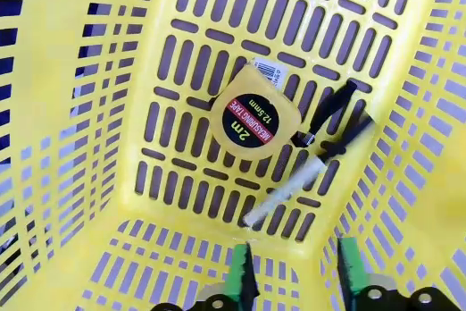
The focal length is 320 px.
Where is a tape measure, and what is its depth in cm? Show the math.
Position in the image: (255, 119)
Opposite edges: (222, 91), (280, 147)
Apparent span = sqrt((280 - 222)^2 + (147 - 91)^2) = 81 px
Physical span: about 5.7 cm
Depth = focal length * physical span / apparent span = 320 * 5.7 / 81 = 22.5 cm
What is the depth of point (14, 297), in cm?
13.7
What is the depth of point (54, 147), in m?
0.151
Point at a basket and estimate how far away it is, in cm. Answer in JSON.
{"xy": [119, 199], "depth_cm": 26.4}
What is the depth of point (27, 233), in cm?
14.3
